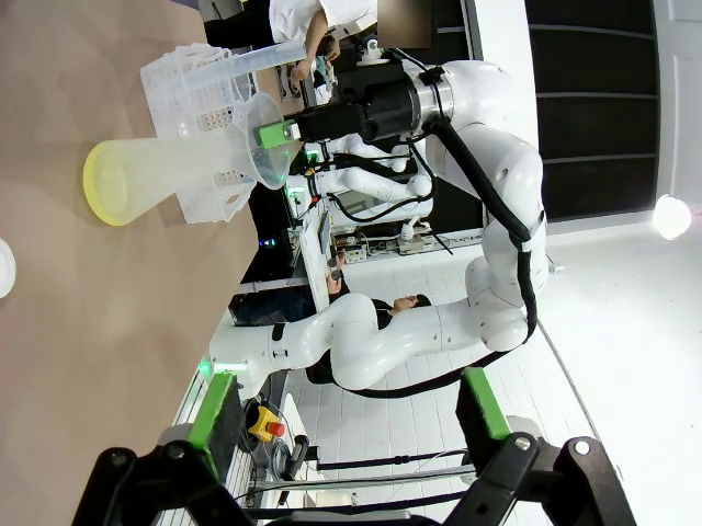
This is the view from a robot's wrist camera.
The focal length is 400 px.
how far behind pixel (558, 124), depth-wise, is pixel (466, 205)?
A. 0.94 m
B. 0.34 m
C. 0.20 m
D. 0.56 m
A.
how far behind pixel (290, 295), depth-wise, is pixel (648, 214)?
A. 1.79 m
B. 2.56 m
A.
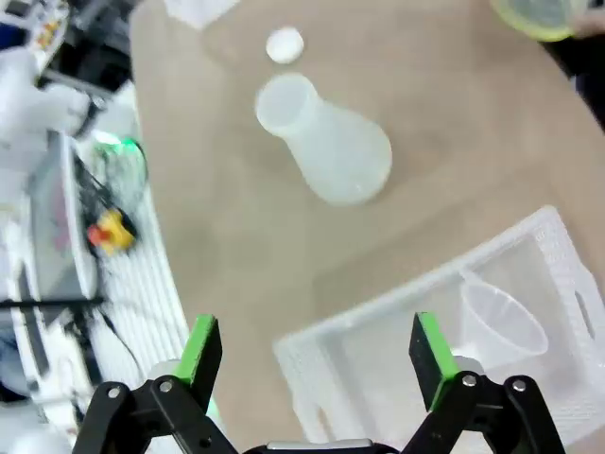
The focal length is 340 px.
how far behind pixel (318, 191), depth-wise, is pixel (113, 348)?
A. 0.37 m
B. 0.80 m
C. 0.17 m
A.
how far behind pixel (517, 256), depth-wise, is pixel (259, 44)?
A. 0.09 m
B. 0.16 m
B.
